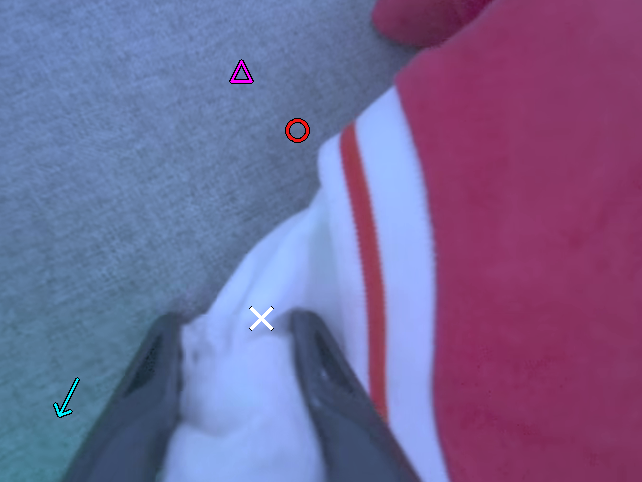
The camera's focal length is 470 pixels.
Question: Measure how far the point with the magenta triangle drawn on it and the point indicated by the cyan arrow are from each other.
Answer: I get 9.5 cm.

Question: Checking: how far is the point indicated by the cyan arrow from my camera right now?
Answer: 8.7 cm, roughly.

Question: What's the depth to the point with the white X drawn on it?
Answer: That's 9.7 cm.

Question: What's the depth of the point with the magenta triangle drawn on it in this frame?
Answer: Estimated at 12.7 cm.

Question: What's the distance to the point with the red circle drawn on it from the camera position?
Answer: Somewhere near 12.7 cm.

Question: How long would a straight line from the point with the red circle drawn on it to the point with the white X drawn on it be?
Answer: About 5.5 cm apart.

